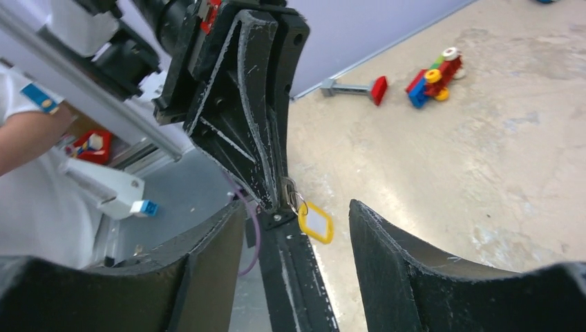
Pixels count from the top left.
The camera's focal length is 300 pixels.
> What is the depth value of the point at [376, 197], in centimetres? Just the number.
56.7
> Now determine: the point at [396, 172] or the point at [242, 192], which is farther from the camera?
point at [242, 192]
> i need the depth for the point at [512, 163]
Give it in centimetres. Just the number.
49.7
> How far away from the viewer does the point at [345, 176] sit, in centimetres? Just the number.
62.0
